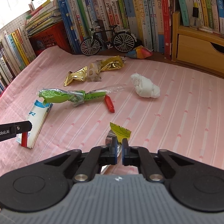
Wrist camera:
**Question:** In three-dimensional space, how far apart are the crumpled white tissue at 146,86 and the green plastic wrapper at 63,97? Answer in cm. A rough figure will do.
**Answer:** I'd say 16 centimeters.

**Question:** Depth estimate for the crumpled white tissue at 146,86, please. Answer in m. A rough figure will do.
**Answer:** 0.22 meters.

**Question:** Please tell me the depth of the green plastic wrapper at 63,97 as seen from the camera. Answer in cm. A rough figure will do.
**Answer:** It's about 24 centimeters away.

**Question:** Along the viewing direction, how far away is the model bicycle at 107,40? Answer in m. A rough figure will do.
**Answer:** It's about 0.37 meters away.

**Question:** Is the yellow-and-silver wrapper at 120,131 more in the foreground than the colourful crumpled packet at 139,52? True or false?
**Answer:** true

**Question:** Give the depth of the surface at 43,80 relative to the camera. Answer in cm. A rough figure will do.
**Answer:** Close to 38 centimeters.

